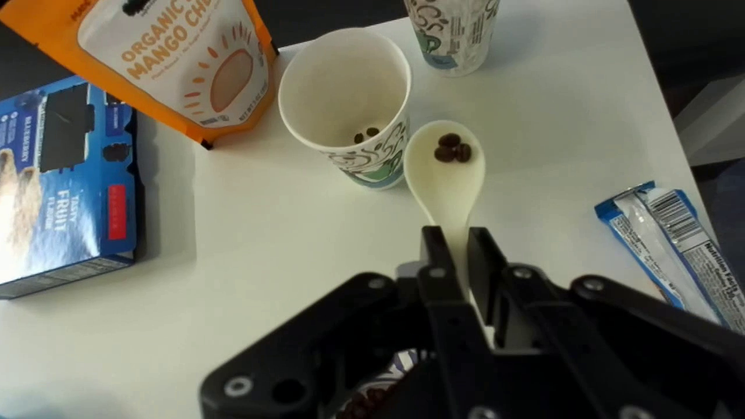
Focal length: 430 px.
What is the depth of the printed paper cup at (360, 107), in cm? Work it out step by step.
Actual size ~ 8.5 cm
Edge pixels: (278, 101), (408, 111)
Size in the image = sqrt((408 - 278)**2 + (111 - 101)**2) = 130 px
Depth = focal length * actual size / size in the image = 430 * 8.5 / 130 = 28.1 cm
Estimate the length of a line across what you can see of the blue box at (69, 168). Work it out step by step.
Actual size ~ 19.9 cm
Edge pixels: (69, 77), (69, 282)
Size in the image = 282 - 77 = 205 px
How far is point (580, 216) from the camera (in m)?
0.326
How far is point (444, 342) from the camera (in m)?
0.090
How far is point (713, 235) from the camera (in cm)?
29.8
